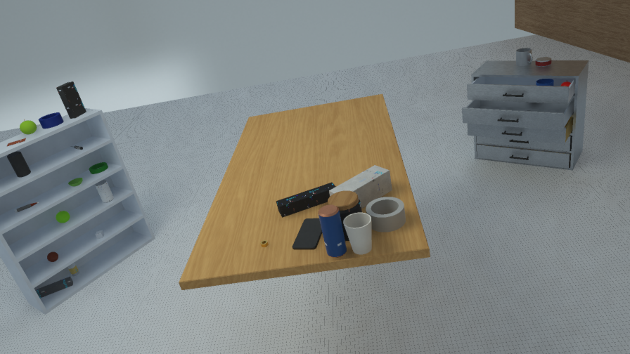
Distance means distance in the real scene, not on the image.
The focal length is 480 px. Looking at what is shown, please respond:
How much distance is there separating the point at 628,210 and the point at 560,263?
570 millimetres

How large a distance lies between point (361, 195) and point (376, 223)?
5.36 inches

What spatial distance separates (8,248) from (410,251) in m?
2.14

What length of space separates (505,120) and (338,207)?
70.41 inches

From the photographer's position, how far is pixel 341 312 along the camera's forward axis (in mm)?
2183

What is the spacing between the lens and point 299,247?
130.4 centimetres

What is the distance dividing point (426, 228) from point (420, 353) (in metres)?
0.85

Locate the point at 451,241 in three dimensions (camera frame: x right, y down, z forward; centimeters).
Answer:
(70.1, 33.5, 247.7)

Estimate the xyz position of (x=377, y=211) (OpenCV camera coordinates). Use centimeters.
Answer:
(18.0, 9.7, 137.2)

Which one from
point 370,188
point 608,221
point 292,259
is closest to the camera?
point 292,259

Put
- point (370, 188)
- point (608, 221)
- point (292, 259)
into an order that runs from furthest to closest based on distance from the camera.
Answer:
1. point (608, 221)
2. point (370, 188)
3. point (292, 259)

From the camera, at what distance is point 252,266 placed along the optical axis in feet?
4.21

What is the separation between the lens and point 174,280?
2.64 m

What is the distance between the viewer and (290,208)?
146.9cm

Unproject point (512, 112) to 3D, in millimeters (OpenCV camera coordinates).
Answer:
(1096, -358, 2672)

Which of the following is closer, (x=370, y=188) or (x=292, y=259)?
(x=292, y=259)

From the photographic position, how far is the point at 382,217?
128.4 centimetres

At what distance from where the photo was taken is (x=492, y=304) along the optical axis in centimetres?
205.2

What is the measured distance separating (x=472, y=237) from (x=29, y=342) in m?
2.30

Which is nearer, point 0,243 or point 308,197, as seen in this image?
point 308,197

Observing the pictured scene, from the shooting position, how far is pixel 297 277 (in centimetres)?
246.3

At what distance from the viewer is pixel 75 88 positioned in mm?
2637
